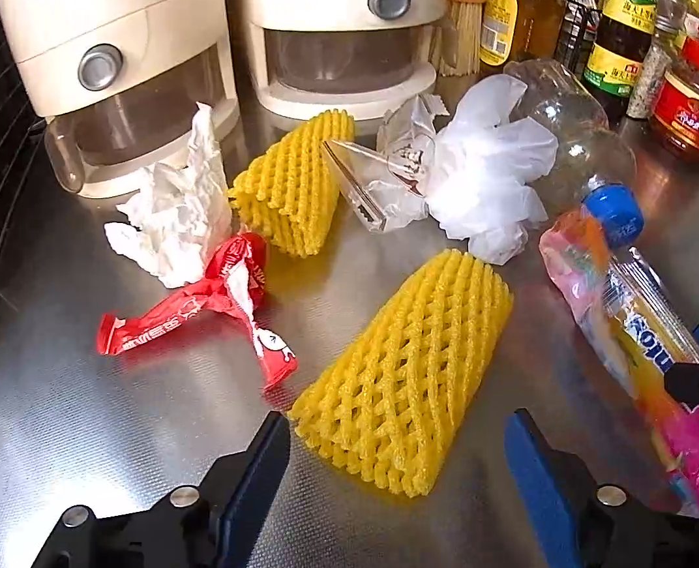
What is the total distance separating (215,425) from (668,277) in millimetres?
246

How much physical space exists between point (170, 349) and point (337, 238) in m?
0.10

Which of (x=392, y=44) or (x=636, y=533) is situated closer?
(x=636, y=533)

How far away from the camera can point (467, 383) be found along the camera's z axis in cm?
12.6

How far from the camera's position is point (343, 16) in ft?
0.70

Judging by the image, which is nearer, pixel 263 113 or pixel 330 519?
pixel 330 519

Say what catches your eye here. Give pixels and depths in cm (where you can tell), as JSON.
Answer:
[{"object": "white plastic bag", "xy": [484, 175], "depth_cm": 17.3}, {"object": "clear bottle", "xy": [582, 143]}, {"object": "brush", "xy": [465, 19], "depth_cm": 29.2}, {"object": "yellow foam net", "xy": [406, 378]}, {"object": "steel counter", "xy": [74, 450], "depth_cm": 13.4}, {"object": "red wrapper", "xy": [216, 295], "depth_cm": 16.1}]

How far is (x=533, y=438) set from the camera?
0.09 m

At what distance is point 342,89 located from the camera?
0.914ft

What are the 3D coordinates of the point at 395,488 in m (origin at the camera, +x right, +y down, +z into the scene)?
(0.013, 0.063, 0.113)

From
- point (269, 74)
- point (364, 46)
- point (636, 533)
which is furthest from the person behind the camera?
point (269, 74)

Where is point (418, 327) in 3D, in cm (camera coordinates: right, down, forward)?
(2.3, 1.4, 13.1)

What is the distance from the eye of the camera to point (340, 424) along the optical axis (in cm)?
11.8

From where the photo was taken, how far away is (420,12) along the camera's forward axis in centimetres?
22.3

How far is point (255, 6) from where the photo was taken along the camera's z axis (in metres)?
0.23

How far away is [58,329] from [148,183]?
3.67 inches

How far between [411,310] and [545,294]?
79 mm

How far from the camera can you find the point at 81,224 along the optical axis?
0.23 meters
